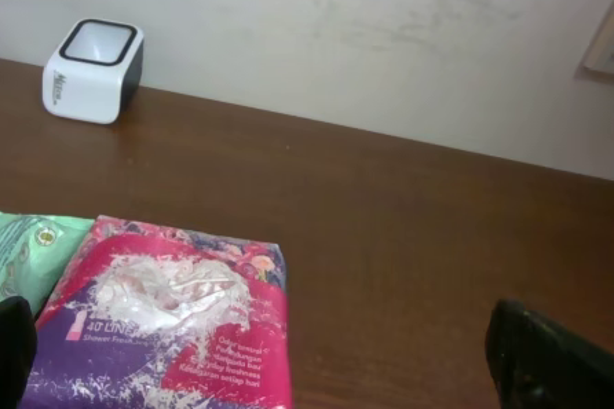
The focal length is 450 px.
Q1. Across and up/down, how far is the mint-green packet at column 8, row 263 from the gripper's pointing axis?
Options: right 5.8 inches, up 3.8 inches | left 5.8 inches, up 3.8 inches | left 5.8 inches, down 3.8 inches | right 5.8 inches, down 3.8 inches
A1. left 5.8 inches, down 3.8 inches

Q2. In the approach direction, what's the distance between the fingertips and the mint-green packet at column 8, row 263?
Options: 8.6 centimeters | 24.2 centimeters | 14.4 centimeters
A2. 14.4 centimeters

